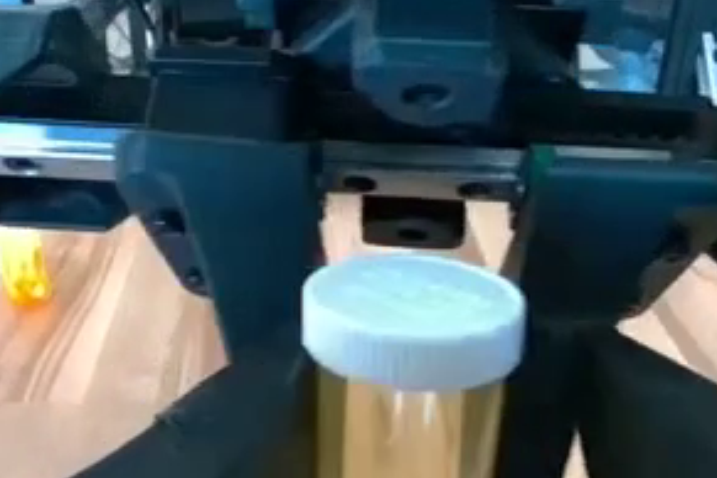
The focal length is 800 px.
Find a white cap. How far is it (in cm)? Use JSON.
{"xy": [412, 316], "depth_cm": 9.0}
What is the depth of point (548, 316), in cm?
12.2
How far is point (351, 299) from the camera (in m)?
0.092
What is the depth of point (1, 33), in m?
0.118
